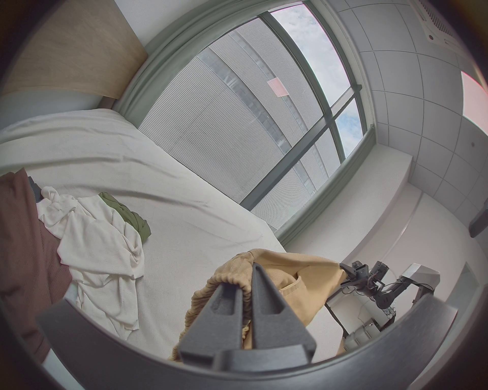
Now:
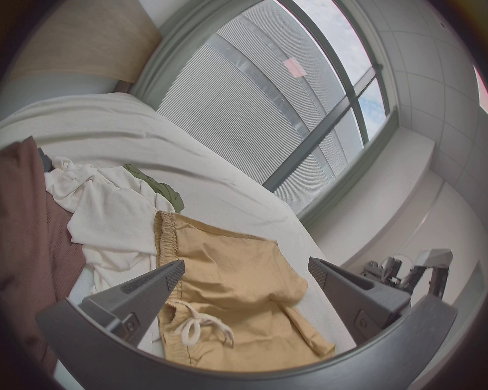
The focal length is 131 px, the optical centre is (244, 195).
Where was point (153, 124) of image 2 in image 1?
[132, 145]
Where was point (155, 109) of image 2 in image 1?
[137, 126]
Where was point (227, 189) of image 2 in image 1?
[198, 212]
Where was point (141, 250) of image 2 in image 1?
[111, 273]
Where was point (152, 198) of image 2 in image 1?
[122, 227]
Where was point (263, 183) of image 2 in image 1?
[242, 200]
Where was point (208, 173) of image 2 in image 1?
[180, 197]
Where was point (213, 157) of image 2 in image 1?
[190, 178]
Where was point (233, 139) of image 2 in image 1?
[212, 159]
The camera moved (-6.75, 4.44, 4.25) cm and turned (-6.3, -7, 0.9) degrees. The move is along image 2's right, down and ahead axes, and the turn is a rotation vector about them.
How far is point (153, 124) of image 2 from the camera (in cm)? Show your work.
Same point in image 1: (132, 145)
Lens distortion: too large to triangulate
Depth by eye ≈ 54.5 cm
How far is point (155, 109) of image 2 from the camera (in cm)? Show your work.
Same point in image 1: (137, 126)
Lens distortion: too large to triangulate
Depth by eye ≈ 74.7 cm
